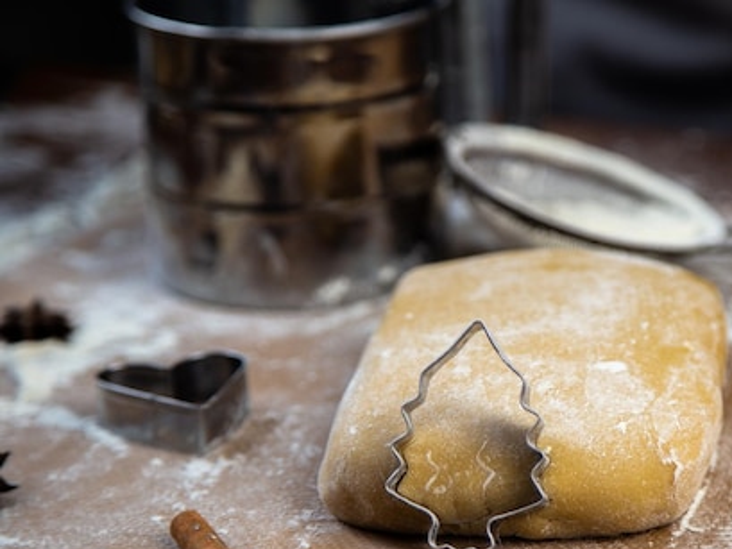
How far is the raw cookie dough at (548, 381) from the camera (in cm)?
77.1
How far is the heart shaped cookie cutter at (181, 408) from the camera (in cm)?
82.7
